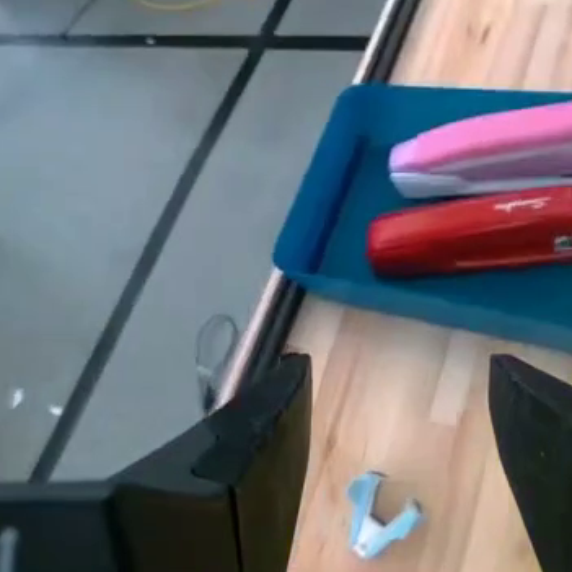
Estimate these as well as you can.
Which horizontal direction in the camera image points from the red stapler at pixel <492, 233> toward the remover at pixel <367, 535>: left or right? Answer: left
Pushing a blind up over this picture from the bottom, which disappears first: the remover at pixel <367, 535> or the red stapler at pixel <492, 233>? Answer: the remover
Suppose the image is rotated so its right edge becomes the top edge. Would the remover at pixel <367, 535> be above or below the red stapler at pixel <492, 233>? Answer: below
